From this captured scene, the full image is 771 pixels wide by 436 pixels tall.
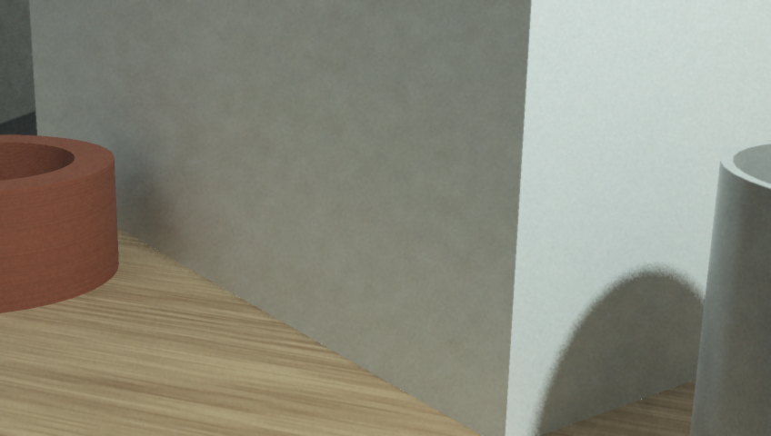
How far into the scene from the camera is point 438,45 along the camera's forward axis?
32.1 centimetres

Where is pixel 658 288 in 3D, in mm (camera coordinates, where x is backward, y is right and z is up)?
(-351, 87, -23)

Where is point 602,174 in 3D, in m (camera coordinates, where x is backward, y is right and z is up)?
(-0.321, 0.064, 0.013)

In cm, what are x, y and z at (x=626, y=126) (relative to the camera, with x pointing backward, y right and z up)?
(-32.3, 7.1, 2.7)

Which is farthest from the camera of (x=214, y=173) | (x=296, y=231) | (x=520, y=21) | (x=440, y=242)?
(x=214, y=173)

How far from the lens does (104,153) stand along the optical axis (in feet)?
1.546

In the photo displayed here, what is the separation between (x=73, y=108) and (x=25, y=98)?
452.2cm

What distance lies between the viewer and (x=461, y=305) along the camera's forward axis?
330mm

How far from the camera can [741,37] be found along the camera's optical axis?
34.6cm

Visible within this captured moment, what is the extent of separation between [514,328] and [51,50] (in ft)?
1.160

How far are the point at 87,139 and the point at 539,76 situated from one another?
0.316 metres

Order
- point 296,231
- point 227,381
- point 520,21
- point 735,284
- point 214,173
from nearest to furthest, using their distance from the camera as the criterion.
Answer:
point 735,284 → point 520,21 → point 227,381 → point 296,231 → point 214,173

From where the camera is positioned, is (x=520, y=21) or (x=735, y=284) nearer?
(x=735, y=284)

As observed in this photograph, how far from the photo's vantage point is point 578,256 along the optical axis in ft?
1.061

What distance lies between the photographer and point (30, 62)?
15.890 feet

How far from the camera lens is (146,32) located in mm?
477

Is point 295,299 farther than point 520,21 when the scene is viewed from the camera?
Yes

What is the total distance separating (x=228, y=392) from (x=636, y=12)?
17.4 cm

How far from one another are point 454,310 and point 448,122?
57 mm

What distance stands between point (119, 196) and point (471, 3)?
272mm

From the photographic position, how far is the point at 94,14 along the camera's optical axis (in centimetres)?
52.0

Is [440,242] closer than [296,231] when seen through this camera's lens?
Yes

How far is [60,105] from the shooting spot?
1.876 ft
